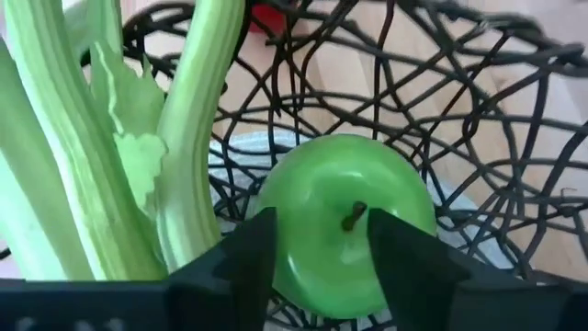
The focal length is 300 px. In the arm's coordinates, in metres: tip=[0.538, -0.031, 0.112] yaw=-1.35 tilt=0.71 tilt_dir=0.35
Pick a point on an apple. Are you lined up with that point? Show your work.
Apple: at (340, 229)
Going straight down, the gripper lands at: (324, 221)
Offset right in the image ~ 0.006 m
Offset up in the image ~ -0.002 m
Image right, in the arm's axes = (cos(yaw), sin(yaw)) = (cos(-1.35), sin(-1.35)) = (0.219, -0.976)
Image up, in the arm's axes = (-sin(yaw), cos(yaw)) = (0.976, 0.219)
Move = offset right * image right + offset up * image up = 0.006 * (0.219, -0.976) + (-0.002) * (0.976, 0.219) = (-0.001, -0.006) m
Target = tip + move = (0.538, -0.031) + (-0.001, -0.006) = (0.537, -0.037) m
Length of the move = sqrt((-0.001)**2 + (-0.006)**2) = 0.006 m
Lined up (within 0.02 m)? 0.006 < 0.02, so yes
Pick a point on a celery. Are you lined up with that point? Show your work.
Celery: at (74, 138)
Going straight down, the gripper lands at: (324, 221)
Offset right in the image ~ -0.070 m
Offset up in the image ~ 0.017 m
Image right, in the arm's axes = (cos(yaw), sin(yaw)) = (cos(-1.35), sin(-1.35)) = (0.219, -0.976)
Image up, in the arm's axes = (-sin(yaw), cos(yaw)) = (0.976, 0.219)
Move = offset right * image right + offset up * image up = -0.070 * (0.219, -0.976) + 0.017 * (0.976, 0.219) = (0.001, 0.072) m
Target = tip + move = (0.538, -0.031) + (0.001, 0.072) = (0.539, 0.041) m
Length of the move = sqrt(0.001**2 + 0.072**2) = 0.072 m
Lined up (within 0.02 m)? 0.072 >= 0.02, so no
